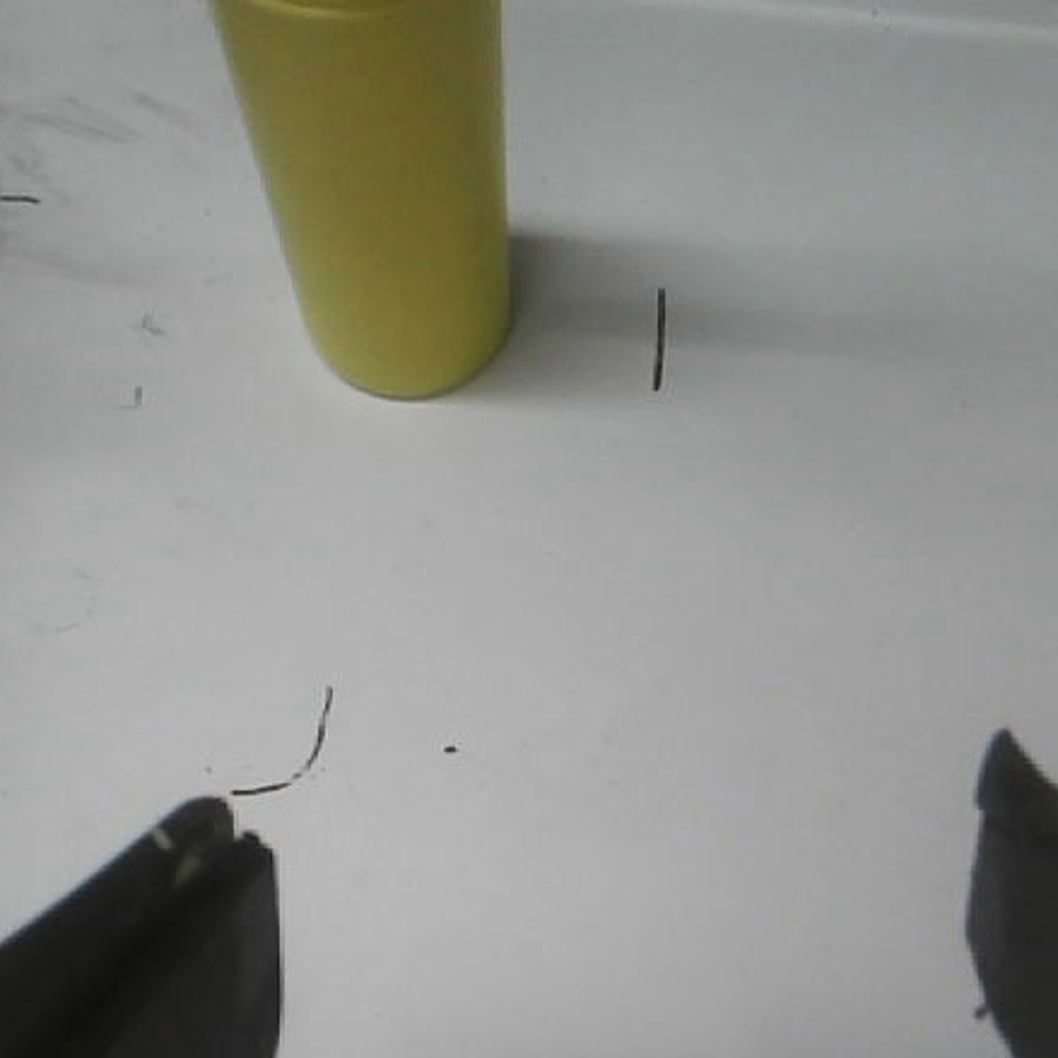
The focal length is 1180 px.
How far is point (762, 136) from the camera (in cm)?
41.2
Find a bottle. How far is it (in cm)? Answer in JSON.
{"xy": [372, 97], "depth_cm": 24.6}
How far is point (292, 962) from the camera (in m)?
0.289
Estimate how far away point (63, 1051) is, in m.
0.076
